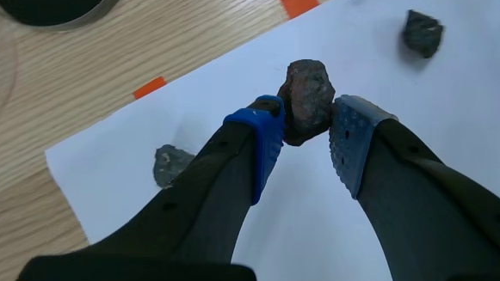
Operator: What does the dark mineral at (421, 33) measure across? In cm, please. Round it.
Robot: Somewhere near 2cm.
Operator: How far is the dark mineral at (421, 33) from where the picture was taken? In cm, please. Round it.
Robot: Depth: 18cm.
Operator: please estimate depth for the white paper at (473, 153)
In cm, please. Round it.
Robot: The camera is 20cm from the white paper at (473, 153).
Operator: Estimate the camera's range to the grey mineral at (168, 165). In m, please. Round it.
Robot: Close to 0.17m.
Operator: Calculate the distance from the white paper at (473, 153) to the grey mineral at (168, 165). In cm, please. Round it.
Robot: The distance is about 18cm.
